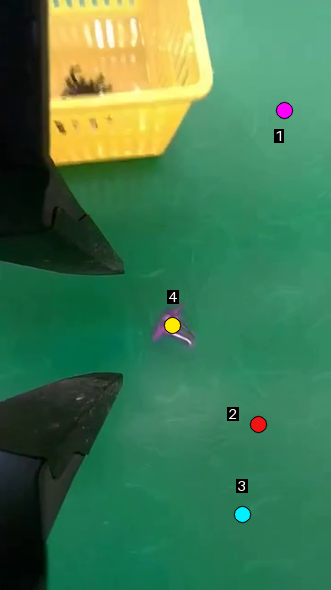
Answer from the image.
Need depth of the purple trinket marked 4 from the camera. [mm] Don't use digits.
One hundred fifty-seven millimetres.
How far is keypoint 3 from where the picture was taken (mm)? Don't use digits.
One hundred forty-eight millimetres.
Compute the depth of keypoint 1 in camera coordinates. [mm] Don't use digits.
One hundred seventy-eight millimetres.
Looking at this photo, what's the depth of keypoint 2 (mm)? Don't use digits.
One hundred fifty-four millimetres.
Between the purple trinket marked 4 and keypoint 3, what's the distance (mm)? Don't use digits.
One hundred one millimetres.
